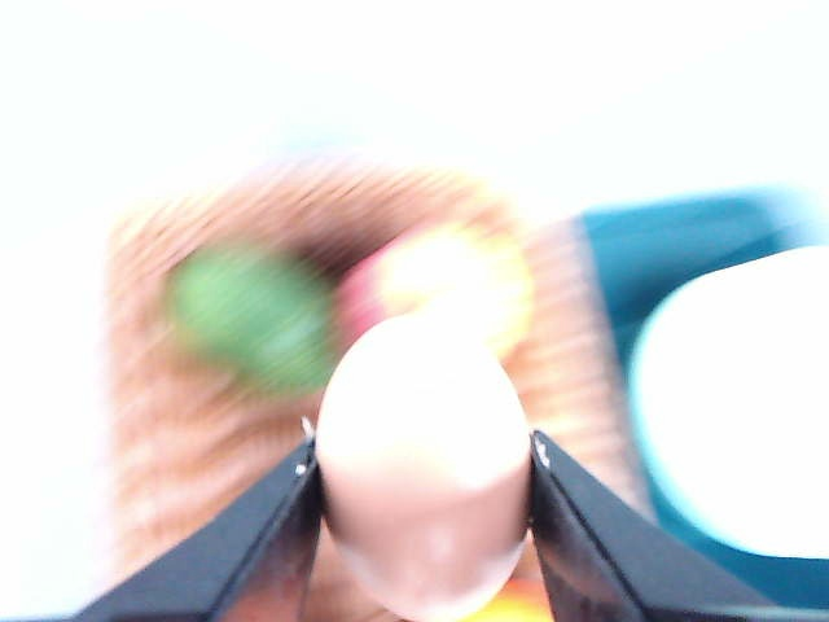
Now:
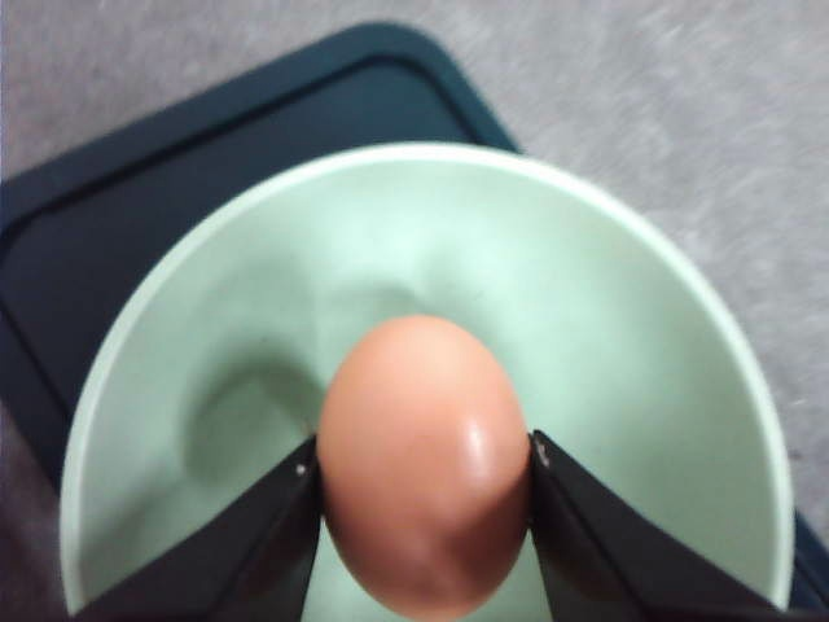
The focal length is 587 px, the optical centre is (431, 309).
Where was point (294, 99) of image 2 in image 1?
[703, 218]
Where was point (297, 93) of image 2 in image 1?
[705, 216]
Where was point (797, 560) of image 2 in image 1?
out of view
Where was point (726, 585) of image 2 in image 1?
on the gripper
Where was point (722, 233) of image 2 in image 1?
out of view
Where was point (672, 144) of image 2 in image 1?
out of view
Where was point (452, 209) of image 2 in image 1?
[800, 301]
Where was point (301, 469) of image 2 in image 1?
on the gripper
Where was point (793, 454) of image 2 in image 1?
out of view
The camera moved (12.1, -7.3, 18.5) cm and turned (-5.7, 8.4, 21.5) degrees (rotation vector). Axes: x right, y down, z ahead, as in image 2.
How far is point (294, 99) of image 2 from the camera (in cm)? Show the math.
Match in image 1: (703, 218)
Lens distortion: small
Corrected for the turn = (703, 218) rotated by (5.7, -8.4, -21.5) degrees = (552, 88)
Disparity in x = 552 − 294 = 258 px
Pixels from centre = 552 − 431 = 121 px
Depth = (focal length × move right − pixels from centre × move ahead) ÷ disparity = (587 × 12.1 − 121 × 18.5) ÷ 258 = (7102.7 − 2238.5) ÷ 258 = 4864.2 ÷ 258 = 18.9 cm
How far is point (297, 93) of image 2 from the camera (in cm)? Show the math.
Match in image 1: (705, 216)
Lens distortion: small
Corrected for the turn = (705, 216) rotated by (5.7, -8.4, -21.5) degrees = (553, 85)
Disparity in x = 553 − 297 = 256 px
Pixels from centre = 553 − 431 = 122 px
Depth = (focal length × move right − pixels from centre × move ahead) ÷ disparity = (587 × 12.1 − 122 × 18.5) ÷ 256 = (7102.7 − 2257) ÷ 256 = 4845.7 ÷ 256 = 18.9 cm
